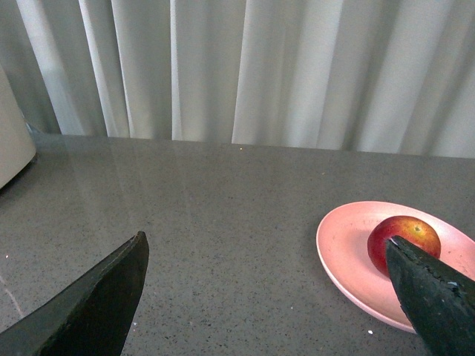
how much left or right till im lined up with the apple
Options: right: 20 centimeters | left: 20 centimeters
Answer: right: 20 centimeters
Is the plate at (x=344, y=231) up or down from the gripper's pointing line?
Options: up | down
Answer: down
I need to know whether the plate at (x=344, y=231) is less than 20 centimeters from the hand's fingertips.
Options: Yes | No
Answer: No
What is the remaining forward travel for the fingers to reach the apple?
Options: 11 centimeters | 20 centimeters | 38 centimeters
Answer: 20 centimeters
